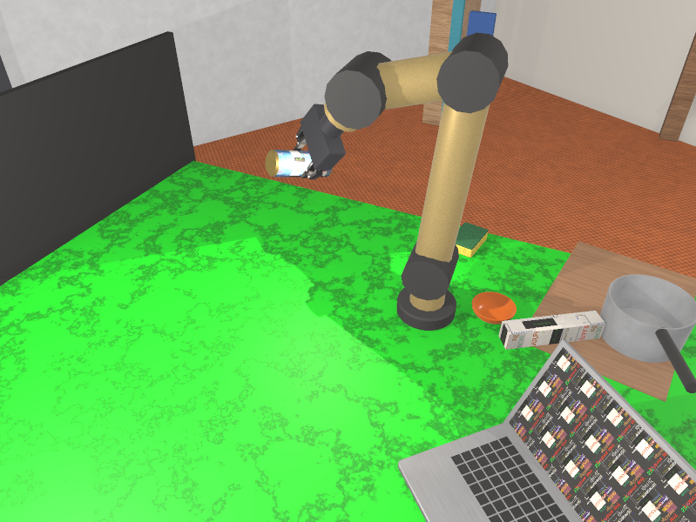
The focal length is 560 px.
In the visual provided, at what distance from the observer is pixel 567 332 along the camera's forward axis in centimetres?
115.3

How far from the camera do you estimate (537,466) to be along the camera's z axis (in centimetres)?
92.6

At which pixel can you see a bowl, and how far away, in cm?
[493,307], 125.5 cm

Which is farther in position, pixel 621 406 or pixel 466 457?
pixel 466 457

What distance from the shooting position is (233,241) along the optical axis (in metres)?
1.469

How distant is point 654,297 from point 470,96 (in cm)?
66.8

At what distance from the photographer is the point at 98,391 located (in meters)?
1.067

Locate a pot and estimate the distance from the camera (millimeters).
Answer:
(652, 310), 1234 millimeters

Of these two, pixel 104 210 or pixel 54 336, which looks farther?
pixel 104 210

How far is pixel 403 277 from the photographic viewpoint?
114.7cm

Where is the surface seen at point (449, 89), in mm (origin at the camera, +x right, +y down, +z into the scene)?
(163, -275, 893)

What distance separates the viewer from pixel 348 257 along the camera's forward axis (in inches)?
55.56

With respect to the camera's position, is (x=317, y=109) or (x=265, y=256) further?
(x=265, y=256)

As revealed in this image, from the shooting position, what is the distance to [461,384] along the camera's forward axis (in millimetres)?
1081

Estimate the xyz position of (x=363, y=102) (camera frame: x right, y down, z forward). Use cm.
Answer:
(2.5, -25.8, 90.7)

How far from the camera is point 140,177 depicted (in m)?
1.643

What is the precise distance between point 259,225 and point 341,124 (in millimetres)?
644

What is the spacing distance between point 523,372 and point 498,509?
0.312 meters

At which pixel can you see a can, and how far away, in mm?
(289,163), 1095 mm

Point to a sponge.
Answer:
(470, 238)

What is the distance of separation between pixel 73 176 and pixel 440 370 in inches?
40.73
